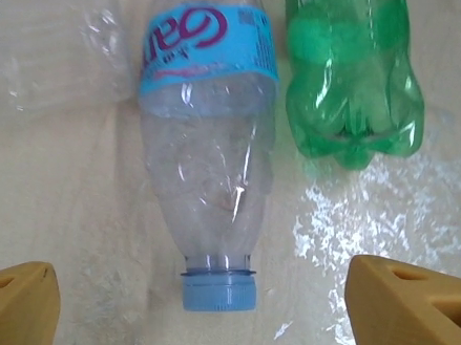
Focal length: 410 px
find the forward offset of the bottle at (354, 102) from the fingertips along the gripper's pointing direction Approx. 0.095 m.
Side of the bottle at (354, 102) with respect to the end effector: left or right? Right.
